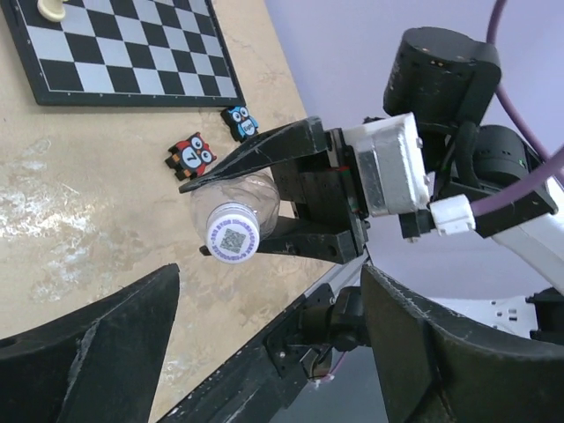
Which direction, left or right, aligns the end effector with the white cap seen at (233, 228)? Relative to the end effector, the white cap seen at (233, 228) falls on the left.
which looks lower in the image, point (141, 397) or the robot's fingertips Point (141, 397) is lower in the image.
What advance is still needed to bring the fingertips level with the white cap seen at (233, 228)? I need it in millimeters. Moving straight along its axis, the tool tip reaches the level of the white cap seen at (233, 228) after 43 millimeters.
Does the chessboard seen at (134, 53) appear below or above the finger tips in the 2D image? The chessboard seen at (134, 53) appears above the finger tips in the 2D image.
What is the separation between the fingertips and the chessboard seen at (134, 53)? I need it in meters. The gap between the jaw tips and the chessboard seen at (134, 53) is about 0.427 meters.
